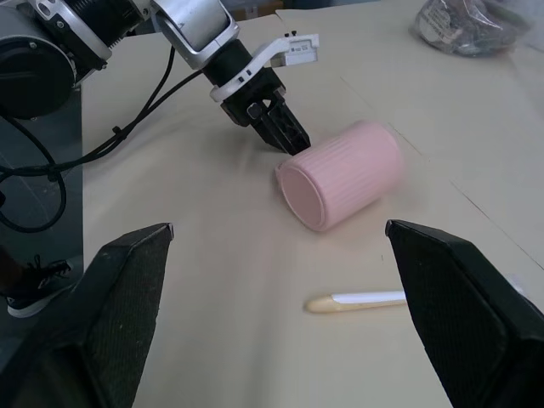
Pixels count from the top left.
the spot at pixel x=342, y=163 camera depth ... 0.29 meters
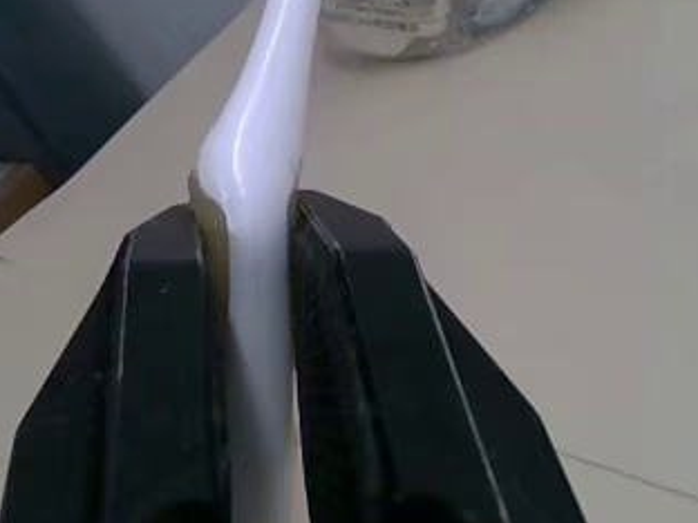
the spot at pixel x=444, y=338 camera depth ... 0.07 meters
